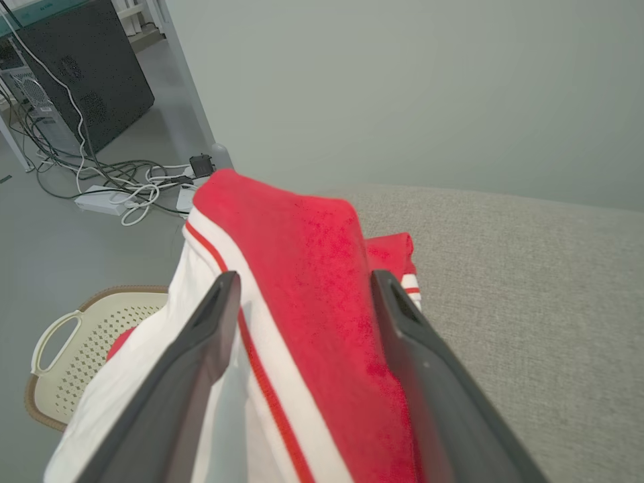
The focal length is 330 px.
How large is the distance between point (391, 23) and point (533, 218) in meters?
0.300

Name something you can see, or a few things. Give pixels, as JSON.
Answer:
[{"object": "basket", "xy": [86, 335]}]

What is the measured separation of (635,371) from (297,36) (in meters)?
0.505

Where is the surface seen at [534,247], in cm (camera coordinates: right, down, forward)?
(16.3, 0.5, 25.7)

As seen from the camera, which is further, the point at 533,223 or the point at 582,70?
the point at 582,70

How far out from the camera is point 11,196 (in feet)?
3.729

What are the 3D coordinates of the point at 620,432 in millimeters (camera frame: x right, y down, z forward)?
(147, 95, 161)

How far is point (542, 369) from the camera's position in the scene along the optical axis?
0.189 m

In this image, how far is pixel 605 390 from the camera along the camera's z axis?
0.576 ft

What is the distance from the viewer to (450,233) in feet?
0.914

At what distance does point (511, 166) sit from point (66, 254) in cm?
104.8

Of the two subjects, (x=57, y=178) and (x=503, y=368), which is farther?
(x=57, y=178)

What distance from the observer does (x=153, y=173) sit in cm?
108.9

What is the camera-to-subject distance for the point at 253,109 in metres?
0.583

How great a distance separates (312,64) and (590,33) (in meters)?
0.339

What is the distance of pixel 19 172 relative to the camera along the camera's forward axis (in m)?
1.246

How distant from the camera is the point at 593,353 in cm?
19.1

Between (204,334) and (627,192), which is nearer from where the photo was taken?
(204,334)
